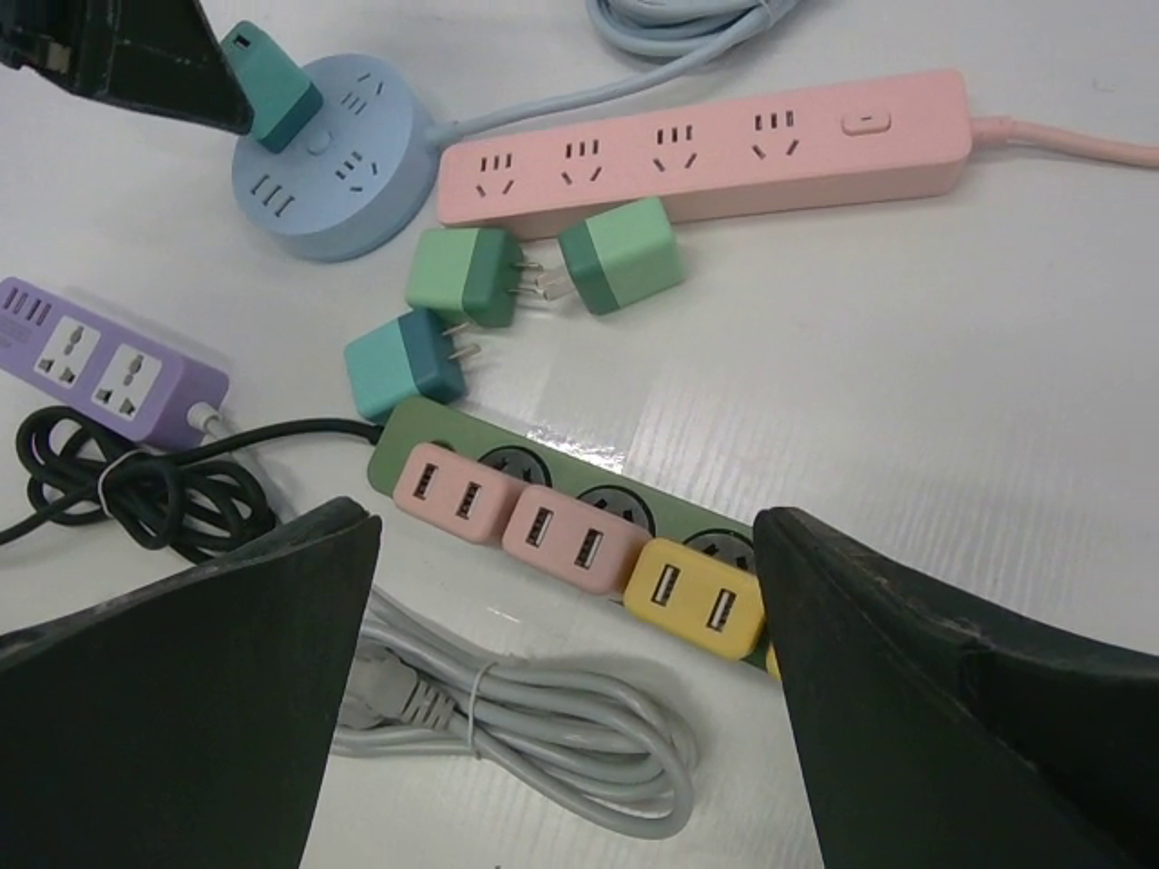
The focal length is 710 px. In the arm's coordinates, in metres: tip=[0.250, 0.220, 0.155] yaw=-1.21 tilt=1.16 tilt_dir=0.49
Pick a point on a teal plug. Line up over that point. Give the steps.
Teal plug: pixel (408, 357)
Spot straight below the gripper: (635, 552)
Gap right in the image ≈ -0.111 m
Gap up in the image ≈ 0.093 m
Image right, in the arm's axes = (cos(yaw), sin(yaw)) = (cos(-1.21), sin(-1.21)) = (0.353, -0.936)
Image up, in the arm's axes = (-sin(yaw), cos(yaw)) = (0.936, 0.353)
Move = gap right × image right + gap up × image up = -0.111 × (0.353, -0.936) + 0.093 × (0.936, 0.353) = (0.048, 0.137) m
Target = tip + move = (0.250, 0.220) + (0.048, 0.137) = (0.298, 0.357) m
Distance to move = √(0.048² + 0.137²) = 0.145 m
Lined up before the move (within 0.02 m)? 0.145 ≥ 0.02, so no
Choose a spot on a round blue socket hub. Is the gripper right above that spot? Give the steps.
Round blue socket hub: pixel (348, 185)
Spot straight below the gripper: (635, 552)
Gap right in the image ≈ -0.149 m
Gap up in the image ≈ 0.188 m
Image right, in the arm's axes = (cos(yaw), sin(yaw)) = (cos(-1.21), sin(-1.21)) = (0.353, -0.936)
Image up, in the arm's axes = (-sin(yaw), cos(yaw)) = (0.936, 0.353)
Move = gap right × image right + gap up × image up = -0.149 × (0.353, -0.936) + 0.188 × (0.936, 0.353) = (0.123, 0.206) m
Target = tip + move = (0.250, 0.220) + (0.123, 0.206) = (0.373, 0.426) m
Distance to move = √(0.123² + 0.206²) = 0.240 m
Lined up (within 0.02 m)? 0.240 ≥ 0.02, so no
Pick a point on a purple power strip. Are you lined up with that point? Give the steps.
Purple power strip: pixel (98, 366)
Spot straight below the gripper: (635, 552)
Gap right in the image ≈ -0.290 m
Gap up in the image ≈ 0.107 m
Image right, in the arm's axes = (cos(yaw), sin(yaw)) = (cos(-1.21), sin(-1.21)) = (0.353, -0.936)
Image up, in the arm's axes = (-sin(yaw), cos(yaw)) = (0.936, 0.353)
Move = gap right × image right + gap up × image up = -0.290 × (0.353, -0.936) + 0.107 × (0.936, 0.353) = (-0.002, 0.309) m
Target = tip + move = (0.250, 0.220) + (-0.002, 0.309) = (0.248, 0.529) m
Distance to move = √((-0.002)² + 0.309²) = 0.309 m
Lined up (within 0.02 m)? 0.309 ≥ 0.02, so no
